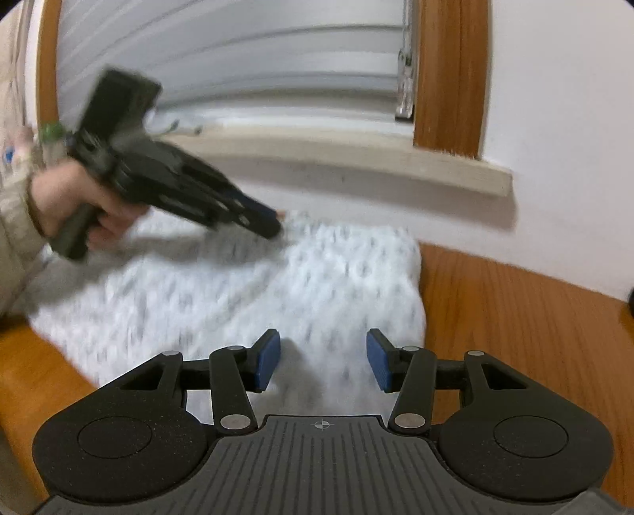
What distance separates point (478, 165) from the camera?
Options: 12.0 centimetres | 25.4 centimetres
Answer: 25.4 centimetres
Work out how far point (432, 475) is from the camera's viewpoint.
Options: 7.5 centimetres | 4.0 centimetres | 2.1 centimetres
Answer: 4.0 centimetres
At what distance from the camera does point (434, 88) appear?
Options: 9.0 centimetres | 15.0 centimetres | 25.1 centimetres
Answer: 25.1 centimetres
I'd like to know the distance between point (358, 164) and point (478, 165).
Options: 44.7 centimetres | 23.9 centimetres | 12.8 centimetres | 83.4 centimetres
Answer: 12.8 centimetres
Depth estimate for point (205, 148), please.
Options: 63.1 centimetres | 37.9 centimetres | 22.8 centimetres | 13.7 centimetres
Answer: 37.9 centimetres
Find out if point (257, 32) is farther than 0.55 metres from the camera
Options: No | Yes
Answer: No
